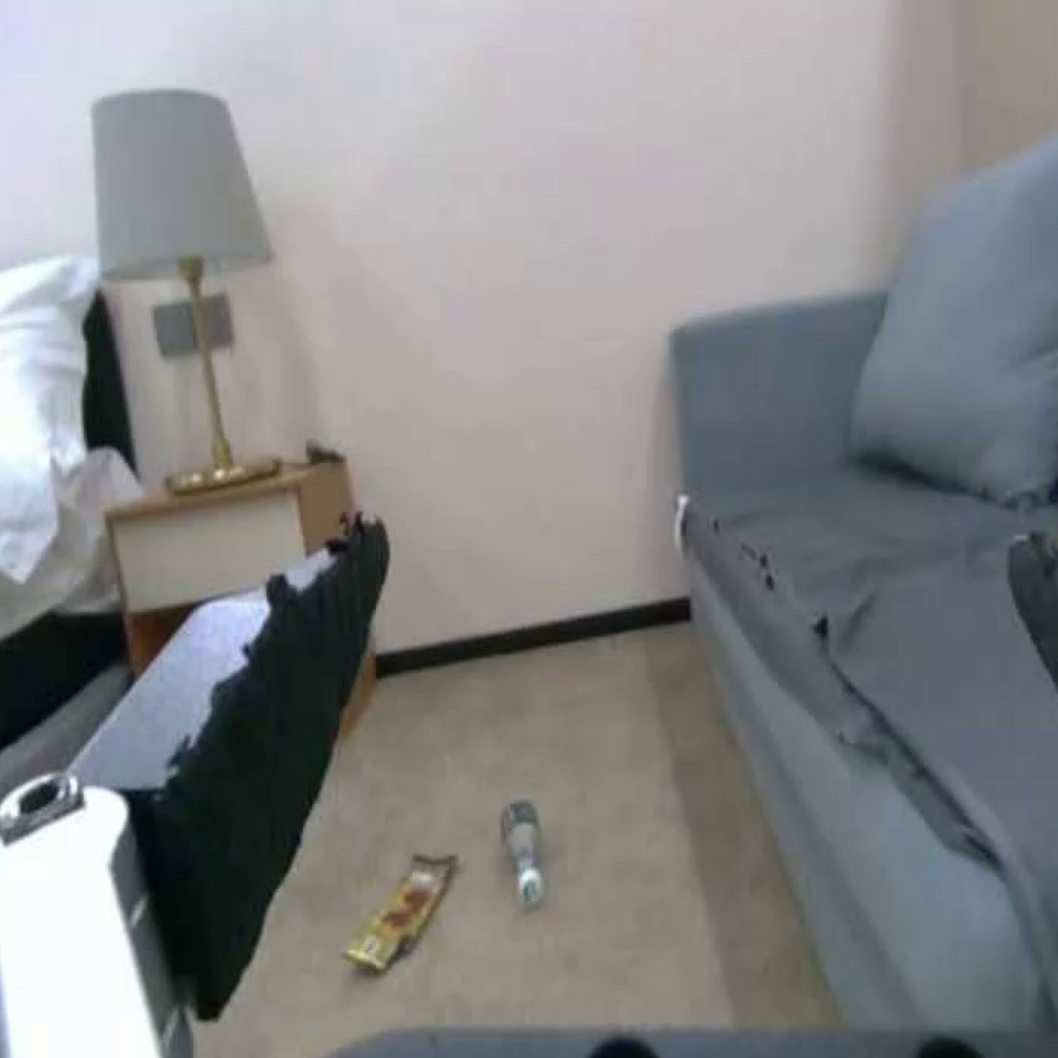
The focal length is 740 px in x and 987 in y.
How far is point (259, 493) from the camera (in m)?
1.510
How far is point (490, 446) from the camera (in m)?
1.876
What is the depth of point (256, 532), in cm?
152.1
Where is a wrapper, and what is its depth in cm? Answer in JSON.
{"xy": [402, 911], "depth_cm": 105.5}
